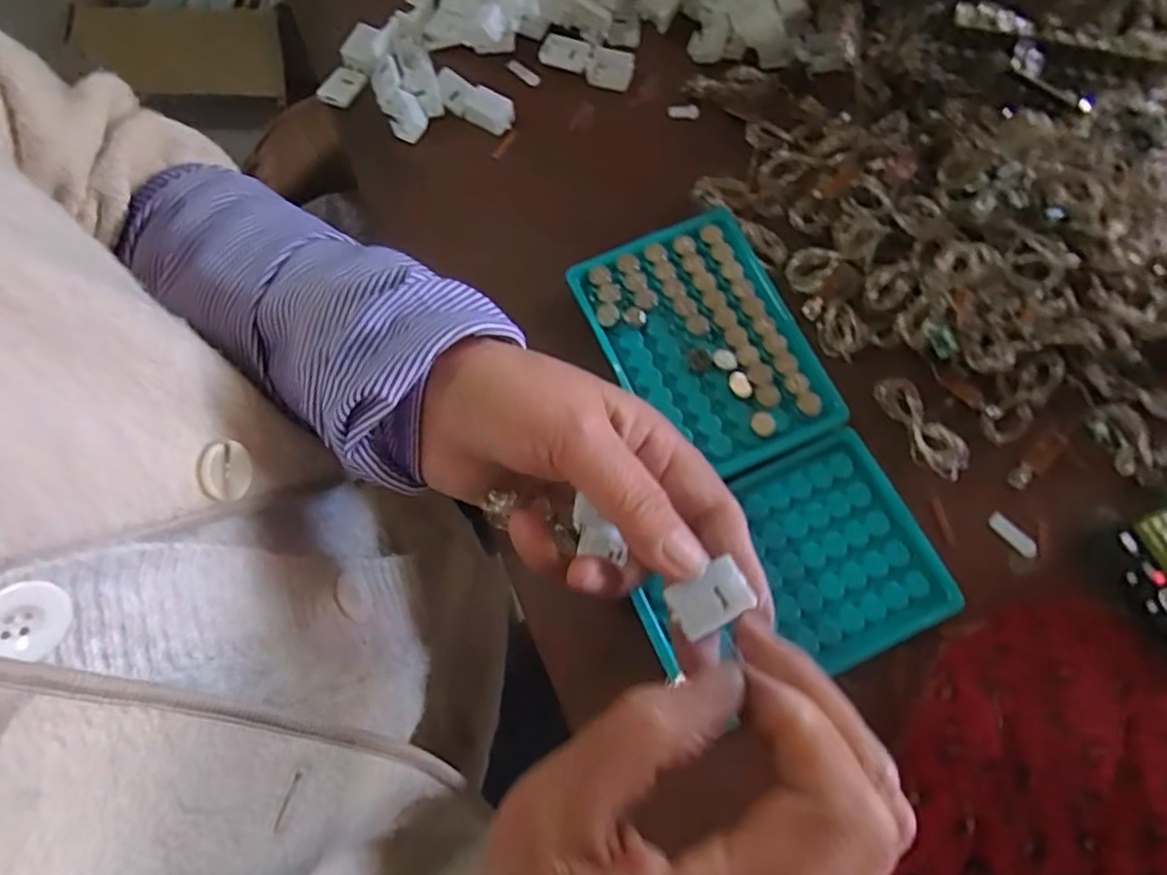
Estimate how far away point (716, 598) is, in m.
0.221
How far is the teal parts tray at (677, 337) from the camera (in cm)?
33.4
